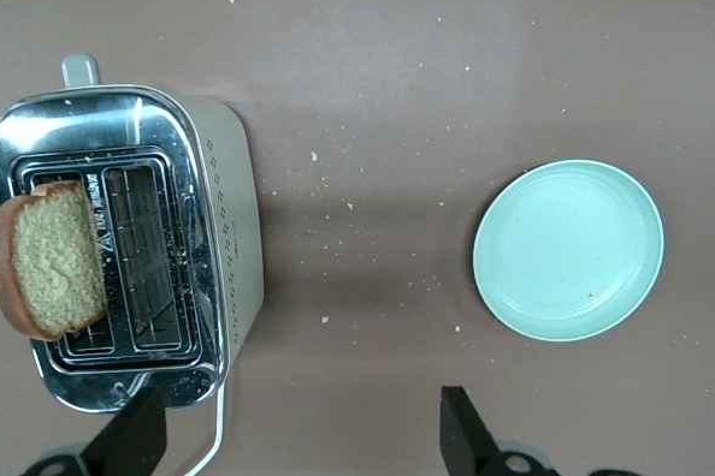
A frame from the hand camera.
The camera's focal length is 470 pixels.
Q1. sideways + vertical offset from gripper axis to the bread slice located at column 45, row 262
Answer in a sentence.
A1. It's 183 mm to the left and 21 mm up.

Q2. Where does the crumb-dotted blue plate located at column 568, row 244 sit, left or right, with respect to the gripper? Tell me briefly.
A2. Right, I think.

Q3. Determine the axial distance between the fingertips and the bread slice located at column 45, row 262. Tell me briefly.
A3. Roughly 148 mm ahead of the tips.

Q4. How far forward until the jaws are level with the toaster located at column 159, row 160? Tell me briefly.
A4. The toaster located at column 159, row 160: 164 mm.

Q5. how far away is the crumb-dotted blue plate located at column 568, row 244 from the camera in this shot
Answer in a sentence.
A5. It's roughly 504 mm from the lens.

